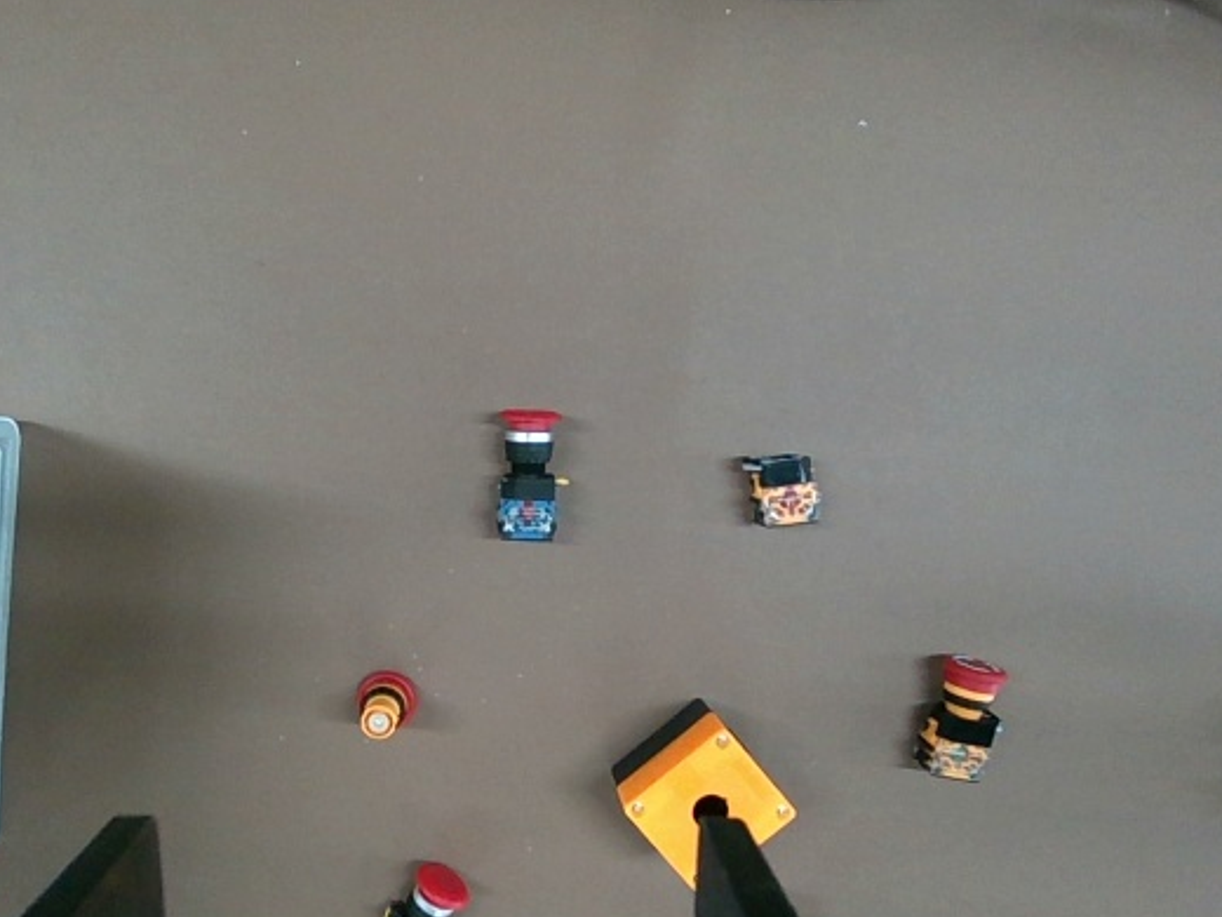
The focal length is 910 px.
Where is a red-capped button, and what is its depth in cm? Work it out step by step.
Pixel: (442, 889)
Endpoints: (416, 874), (469, 900)
Apparent span = √((469 − 416)² + (900 − 874)²) = 59 px
True span ≈ 3.8 cm
Distance from the camera = focal length × true span / apparent span = 910 × 3.8 / 59 = 58.6 cm
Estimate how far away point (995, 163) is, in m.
0.56
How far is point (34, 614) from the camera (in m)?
0.58
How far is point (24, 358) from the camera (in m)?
0.56
